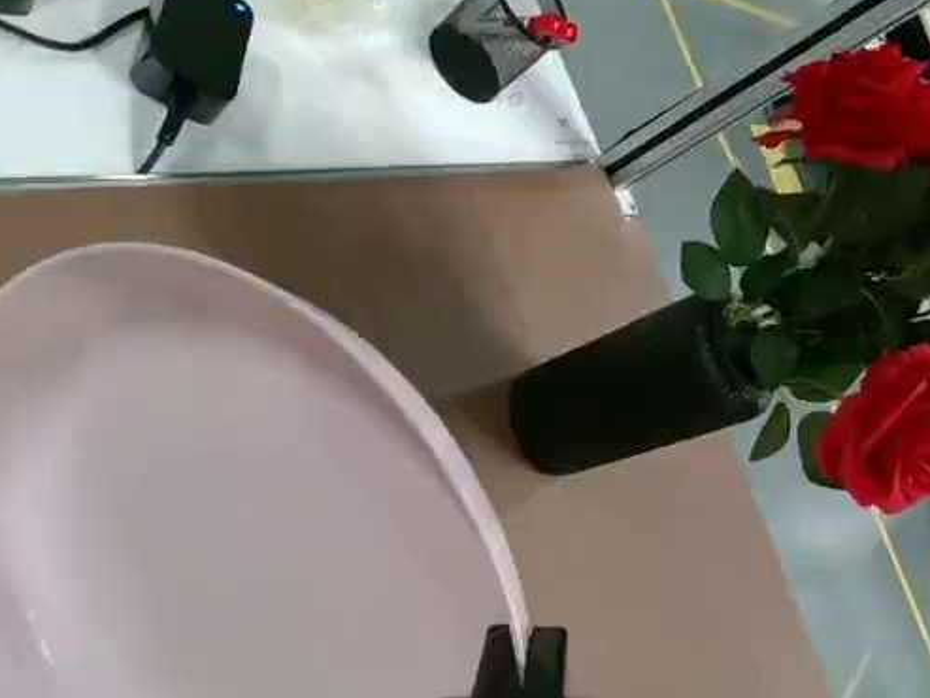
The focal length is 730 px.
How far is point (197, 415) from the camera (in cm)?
17.9
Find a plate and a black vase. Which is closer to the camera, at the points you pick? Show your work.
Plate: pixel (236, 544), depth ≈ 18.7 cm
Black vase: pixel (655, 383), depth ≈ 49.7 cm
Compare the depths: 18.7 < 49.7
Closer to the camera: plate
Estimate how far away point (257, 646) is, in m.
0.192
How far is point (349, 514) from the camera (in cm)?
17.5
